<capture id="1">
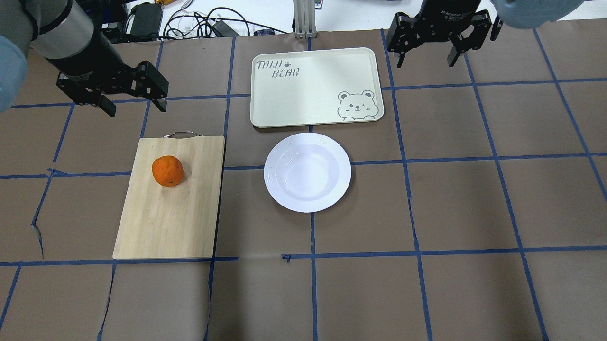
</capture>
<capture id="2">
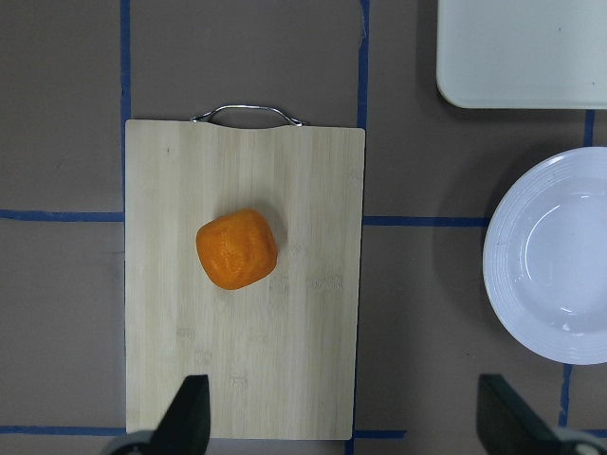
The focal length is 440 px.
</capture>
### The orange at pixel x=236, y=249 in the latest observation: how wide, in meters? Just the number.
0.070

